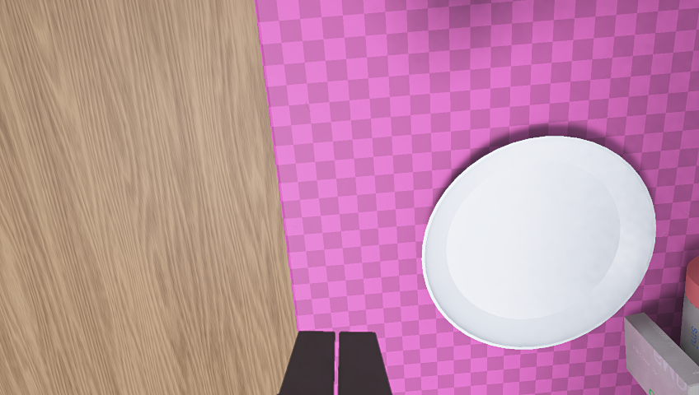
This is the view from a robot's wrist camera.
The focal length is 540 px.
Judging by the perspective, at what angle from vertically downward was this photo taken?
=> 20 deg
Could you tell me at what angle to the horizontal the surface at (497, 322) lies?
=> 25 deg
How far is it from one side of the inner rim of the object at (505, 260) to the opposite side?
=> 14.3 centimeters
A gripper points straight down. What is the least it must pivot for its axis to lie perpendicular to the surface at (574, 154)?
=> 28 deg
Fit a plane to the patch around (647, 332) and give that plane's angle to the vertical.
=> 0 deg
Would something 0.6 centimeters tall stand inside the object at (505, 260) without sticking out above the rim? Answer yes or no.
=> Yes
